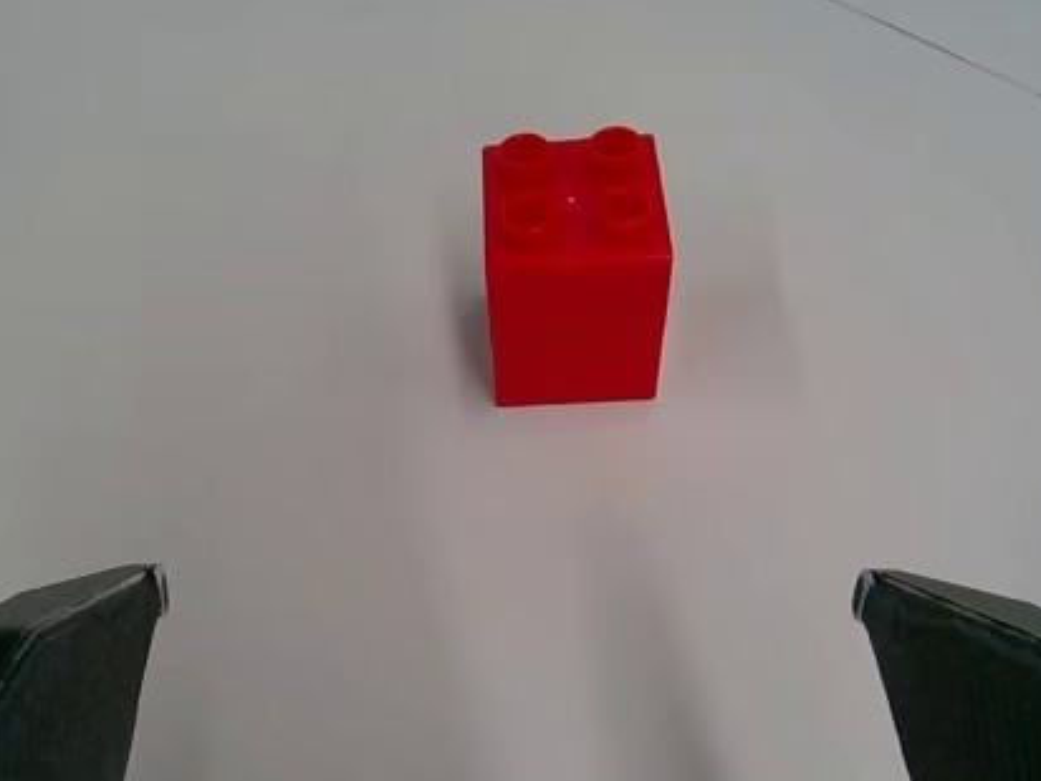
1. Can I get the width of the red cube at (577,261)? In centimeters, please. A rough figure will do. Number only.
3
